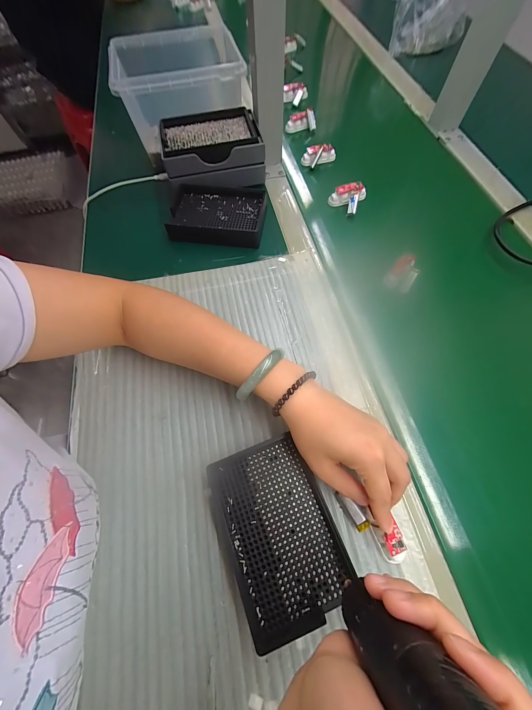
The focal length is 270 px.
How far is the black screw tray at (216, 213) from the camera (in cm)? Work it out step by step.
Edge pixels: (170, 210), (265, 218)
True size ~ 14.5 cm
Size in pixels = sqrt((265 - 170)**2 + (218 - 210)**2) = 95 px
Distance from the camera = focal length * true size / size in pixels = 270 * 14.5 / 95 = 41.2 cm
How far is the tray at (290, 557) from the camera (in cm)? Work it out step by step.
Edge pixels: (237, 452), (313, 630)
True size ~ 17.4 cm
Size in pixels = sqrt((313 - 237)**2 + (630 - 452)**2) = 194 px
Distance from the camera = focal length * true size / size in pixels = 270 * 17.4 / 194 = 24.2 cm
